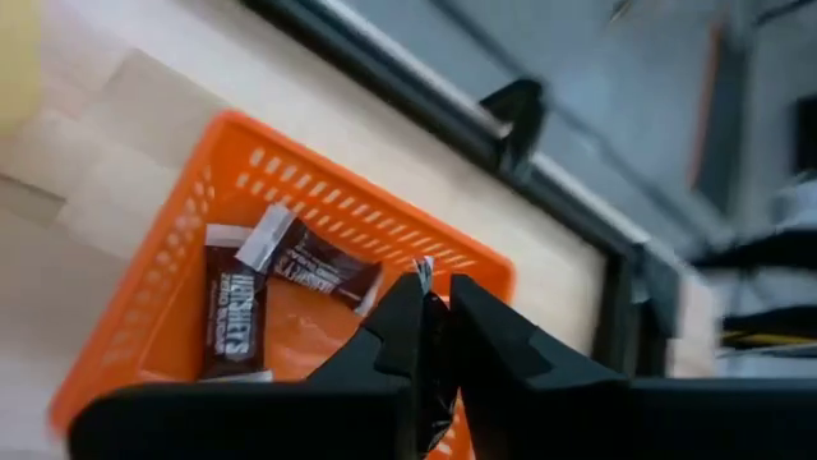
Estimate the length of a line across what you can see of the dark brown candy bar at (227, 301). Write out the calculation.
True size ≈ 2.4 cm
Edge pixels: (207, 301), (264, 303)
Size in pixels = √((264 - 207)² + (303 - 301)²) = 57 px
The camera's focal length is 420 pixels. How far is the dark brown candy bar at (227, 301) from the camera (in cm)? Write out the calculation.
Distance from the camera = focal length · true size / size in pixels = 420 · 2.4 / 57 = 17.7 cm
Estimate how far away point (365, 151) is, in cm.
24.3
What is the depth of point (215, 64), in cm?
20.8
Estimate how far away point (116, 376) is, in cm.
14.0
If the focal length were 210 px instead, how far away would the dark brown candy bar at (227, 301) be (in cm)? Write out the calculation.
Distance from the camera = focal length · true size / size in pixels = 210 · 2.4 / 57 = 8.8 cm
